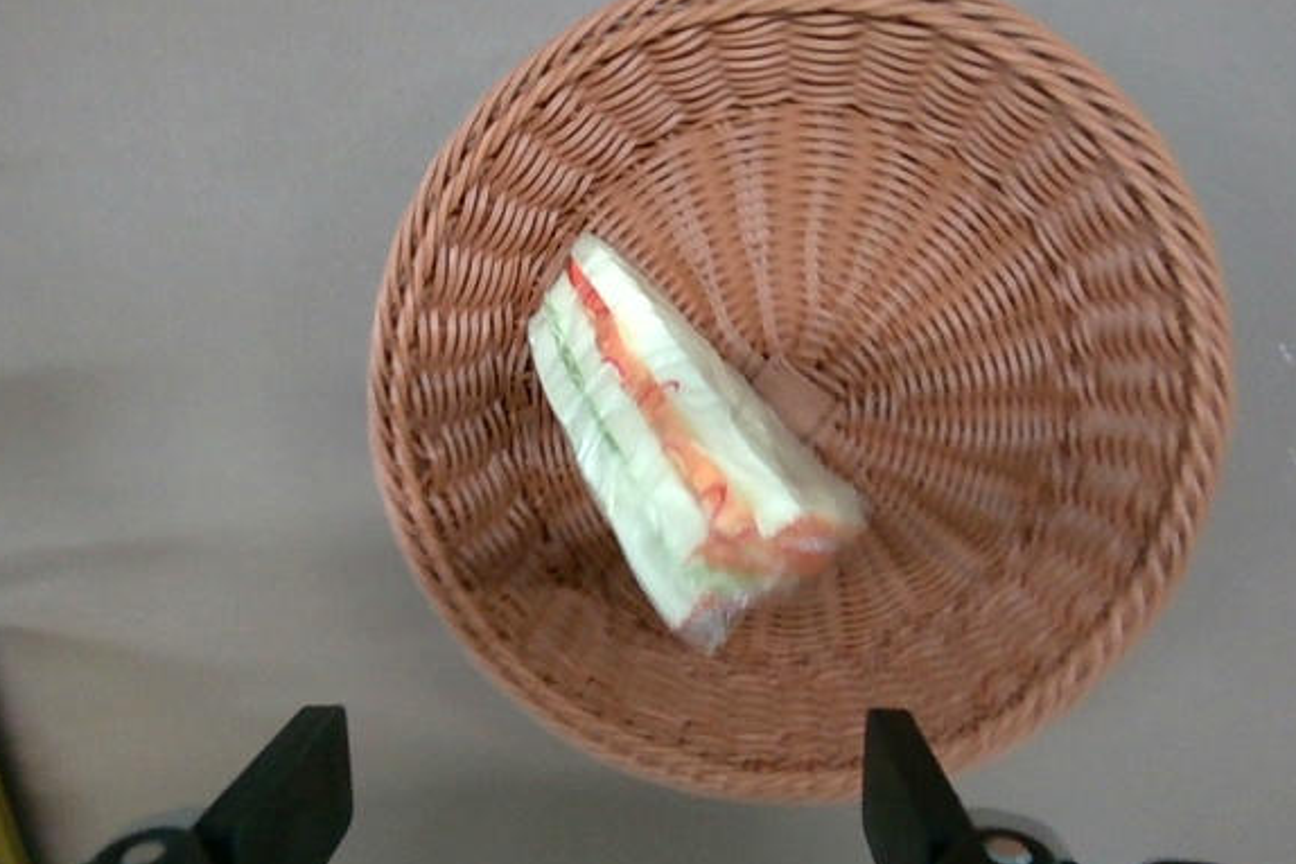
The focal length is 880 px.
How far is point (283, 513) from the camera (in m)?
0.38
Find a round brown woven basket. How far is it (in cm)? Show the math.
Location: (1035, 228)
Endpoints: (483, 659), (1123, 95)
Span in pixels = sqrt((1123 - 483)^2 + (659 - 95)^2) = 853 px
Real span: about 28.9 cm
Depth = focal length * real span / span in pixels = 880 * 28.9 / 853 = 29.8 cm
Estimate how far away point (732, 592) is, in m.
0.24
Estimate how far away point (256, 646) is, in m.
0.39
